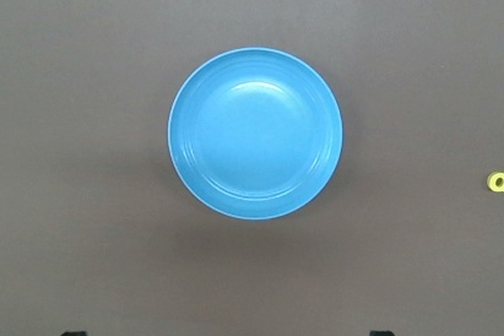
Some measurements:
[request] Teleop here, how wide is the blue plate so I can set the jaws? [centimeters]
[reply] 20 cm
